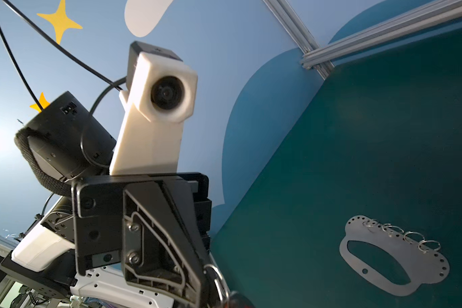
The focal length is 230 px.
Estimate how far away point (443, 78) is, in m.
0.43
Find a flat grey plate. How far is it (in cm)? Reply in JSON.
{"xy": [354, 229], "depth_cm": 40.7}
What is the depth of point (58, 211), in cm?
25.3
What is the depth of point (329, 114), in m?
0.64
